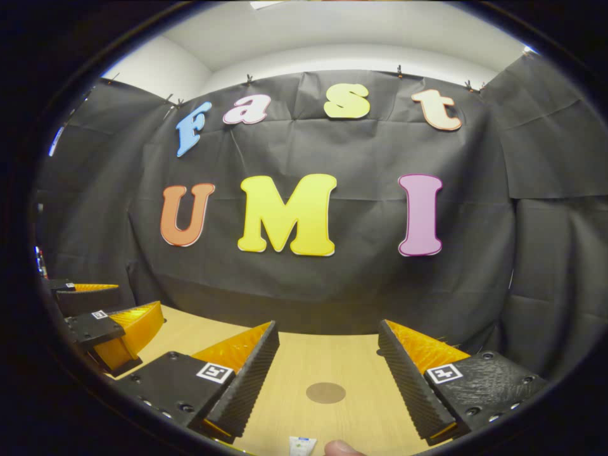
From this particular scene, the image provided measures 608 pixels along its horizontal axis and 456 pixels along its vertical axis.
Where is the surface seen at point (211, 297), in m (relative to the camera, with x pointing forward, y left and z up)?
(0.660, 0.353, -0.286)

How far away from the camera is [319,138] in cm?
51.0

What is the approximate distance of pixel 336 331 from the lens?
0.62 meters

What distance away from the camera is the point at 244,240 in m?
0.62

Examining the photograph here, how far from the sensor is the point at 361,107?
482mm

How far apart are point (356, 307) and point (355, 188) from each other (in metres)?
0.42

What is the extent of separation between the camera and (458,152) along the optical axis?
43.7 cm

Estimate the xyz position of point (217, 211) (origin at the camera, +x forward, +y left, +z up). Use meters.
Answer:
(0.640, 0.292, 0.062)

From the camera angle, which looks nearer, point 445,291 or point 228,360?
point 228,360

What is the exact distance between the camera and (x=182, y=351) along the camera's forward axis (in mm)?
424

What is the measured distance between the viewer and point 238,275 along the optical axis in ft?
2.12

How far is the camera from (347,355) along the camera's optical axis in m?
0.50

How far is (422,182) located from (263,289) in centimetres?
62.7

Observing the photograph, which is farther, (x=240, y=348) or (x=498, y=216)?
(x=498, y=216)

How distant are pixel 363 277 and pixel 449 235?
0.32 m

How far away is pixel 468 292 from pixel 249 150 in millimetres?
919
